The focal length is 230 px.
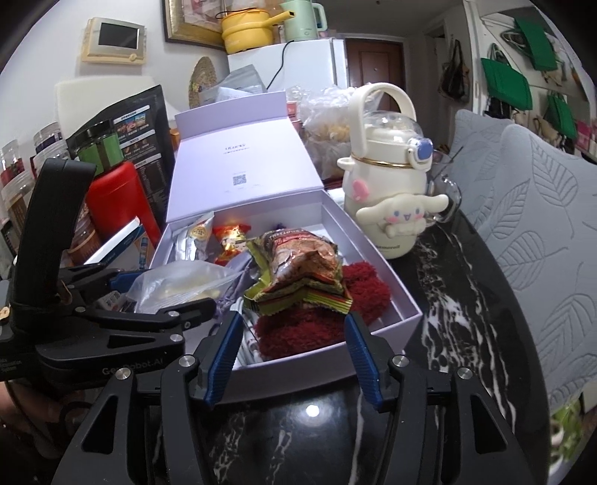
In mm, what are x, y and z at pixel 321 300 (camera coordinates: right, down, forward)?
(18, 30, 149)

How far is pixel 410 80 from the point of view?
7.791 ft

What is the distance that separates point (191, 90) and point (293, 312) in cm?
64.3

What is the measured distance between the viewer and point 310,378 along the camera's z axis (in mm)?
149

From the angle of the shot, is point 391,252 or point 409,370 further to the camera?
point 391,252

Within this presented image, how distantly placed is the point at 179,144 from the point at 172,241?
0.23 metres

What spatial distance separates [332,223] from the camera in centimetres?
29.1

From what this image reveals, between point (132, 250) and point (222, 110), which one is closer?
point (132, 250)

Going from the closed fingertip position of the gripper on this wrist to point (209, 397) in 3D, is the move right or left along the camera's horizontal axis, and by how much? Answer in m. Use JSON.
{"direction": "left", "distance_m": 0.028}

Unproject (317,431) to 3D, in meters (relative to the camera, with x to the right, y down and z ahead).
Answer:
(0.017, 0.129, 0.131)

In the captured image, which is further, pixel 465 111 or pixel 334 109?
pixel 465 111

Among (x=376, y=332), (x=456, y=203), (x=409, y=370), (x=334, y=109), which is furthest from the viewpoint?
(x=334, y=109)

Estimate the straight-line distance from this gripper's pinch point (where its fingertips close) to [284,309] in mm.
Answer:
30

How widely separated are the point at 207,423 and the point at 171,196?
29.8 cm

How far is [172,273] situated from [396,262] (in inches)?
9.52

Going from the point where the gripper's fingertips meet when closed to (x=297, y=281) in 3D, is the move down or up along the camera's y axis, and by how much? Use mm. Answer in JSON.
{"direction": "up", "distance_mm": 19}

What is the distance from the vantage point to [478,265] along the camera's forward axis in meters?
0.23

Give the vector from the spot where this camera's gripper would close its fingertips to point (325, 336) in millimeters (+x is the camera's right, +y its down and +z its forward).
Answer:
(20, 18, 18)

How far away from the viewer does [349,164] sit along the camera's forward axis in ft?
0.71

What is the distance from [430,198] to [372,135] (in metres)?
0.08

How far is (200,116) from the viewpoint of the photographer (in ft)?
1.18

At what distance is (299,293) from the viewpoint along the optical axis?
0.15 meters

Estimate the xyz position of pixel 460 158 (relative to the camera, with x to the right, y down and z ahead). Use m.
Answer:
(0.598, -0.346, 0.613)

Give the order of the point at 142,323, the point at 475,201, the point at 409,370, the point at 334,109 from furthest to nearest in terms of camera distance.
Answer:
the point at 475,201 → the point at 334,109 → the point at 142,323 → the point at 409,370

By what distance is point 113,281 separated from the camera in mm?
149

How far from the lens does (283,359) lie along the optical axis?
0.411 feet

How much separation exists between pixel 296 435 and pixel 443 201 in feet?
0.80
